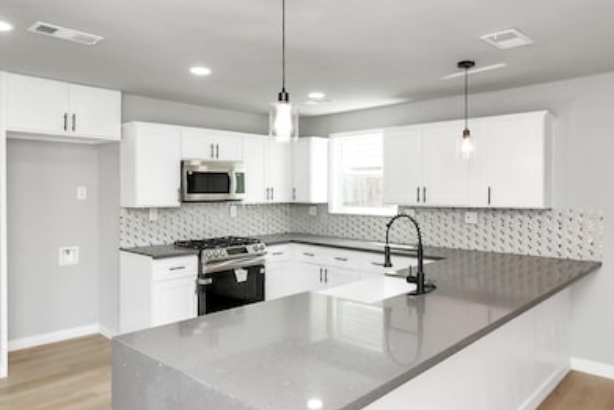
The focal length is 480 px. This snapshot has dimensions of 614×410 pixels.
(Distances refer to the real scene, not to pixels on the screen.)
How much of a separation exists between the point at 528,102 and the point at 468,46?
1.38 meters

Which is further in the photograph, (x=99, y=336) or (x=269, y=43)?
(x=99, y=336)

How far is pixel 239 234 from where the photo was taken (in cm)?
559

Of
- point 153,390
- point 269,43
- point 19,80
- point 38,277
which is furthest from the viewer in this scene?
point 38,277

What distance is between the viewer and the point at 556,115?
3.96 m

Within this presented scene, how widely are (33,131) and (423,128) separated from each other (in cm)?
336

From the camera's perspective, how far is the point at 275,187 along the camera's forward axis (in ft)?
18.3

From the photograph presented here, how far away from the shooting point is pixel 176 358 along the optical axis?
164 centimetres

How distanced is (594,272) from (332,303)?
2577 mm

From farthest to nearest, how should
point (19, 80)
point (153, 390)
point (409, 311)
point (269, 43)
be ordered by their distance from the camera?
point (19, 80), point (269, 43), point (409, 311), point (153, 390)

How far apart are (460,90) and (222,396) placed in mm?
3749

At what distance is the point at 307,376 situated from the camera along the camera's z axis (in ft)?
4.88

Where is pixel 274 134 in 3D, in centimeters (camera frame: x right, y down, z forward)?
(-17, -36, 242)

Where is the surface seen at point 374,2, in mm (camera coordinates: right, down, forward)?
(335, -1004, 2357)

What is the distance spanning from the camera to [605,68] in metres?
3.54

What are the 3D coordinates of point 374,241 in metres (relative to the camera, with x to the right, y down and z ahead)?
(0.74, 0.39, 5.25)

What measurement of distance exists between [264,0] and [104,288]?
11.8 feet

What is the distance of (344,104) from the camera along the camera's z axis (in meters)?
5.04

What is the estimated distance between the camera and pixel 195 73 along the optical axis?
3791mm

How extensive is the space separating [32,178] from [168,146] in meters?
1.28

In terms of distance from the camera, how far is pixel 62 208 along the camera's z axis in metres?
4.66

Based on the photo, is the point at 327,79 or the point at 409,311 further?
the point at 327,79

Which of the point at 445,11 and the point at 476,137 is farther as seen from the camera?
the point at 476,137
